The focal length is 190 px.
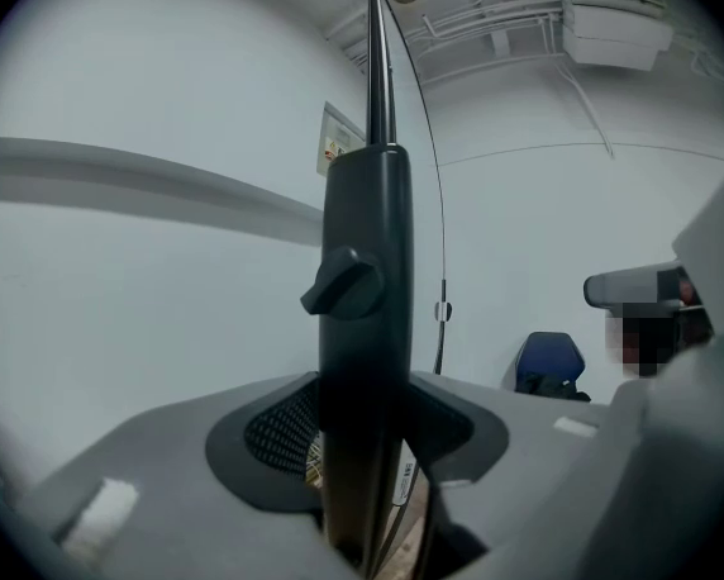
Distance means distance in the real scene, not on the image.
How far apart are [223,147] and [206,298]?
566mm

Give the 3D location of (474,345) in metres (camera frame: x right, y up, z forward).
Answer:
(0.807, -0.405, 1.242)

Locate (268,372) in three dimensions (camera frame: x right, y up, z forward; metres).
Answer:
(-0.444, -0.400, 0.830)

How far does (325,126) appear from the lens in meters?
0.923

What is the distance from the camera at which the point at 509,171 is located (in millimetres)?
1039

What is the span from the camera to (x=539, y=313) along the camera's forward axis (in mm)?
983

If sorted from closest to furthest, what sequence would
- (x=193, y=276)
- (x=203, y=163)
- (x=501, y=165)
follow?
(x=203, y=163), (x=193, y=276), (x=501, y=165)

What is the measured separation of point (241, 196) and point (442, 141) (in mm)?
1630

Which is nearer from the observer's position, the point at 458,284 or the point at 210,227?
the point at 210,227

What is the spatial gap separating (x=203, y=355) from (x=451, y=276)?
4.991 feet

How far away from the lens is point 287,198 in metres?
0.761

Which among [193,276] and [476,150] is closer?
[193,276]

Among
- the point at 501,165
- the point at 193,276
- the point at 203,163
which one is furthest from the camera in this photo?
the point at 501,165

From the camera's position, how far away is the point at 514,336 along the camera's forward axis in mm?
1080

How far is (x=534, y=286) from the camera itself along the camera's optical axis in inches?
39.46

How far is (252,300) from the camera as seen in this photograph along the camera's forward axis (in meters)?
0.777

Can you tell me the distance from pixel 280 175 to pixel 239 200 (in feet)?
0.682

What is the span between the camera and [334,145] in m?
0.993

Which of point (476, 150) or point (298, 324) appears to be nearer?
point (298, 324)

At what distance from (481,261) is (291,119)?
1445 mm

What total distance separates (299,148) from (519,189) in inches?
56.85

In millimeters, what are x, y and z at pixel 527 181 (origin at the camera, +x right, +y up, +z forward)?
(1167, 756, 973)

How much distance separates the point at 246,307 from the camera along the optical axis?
75.3 centimetres
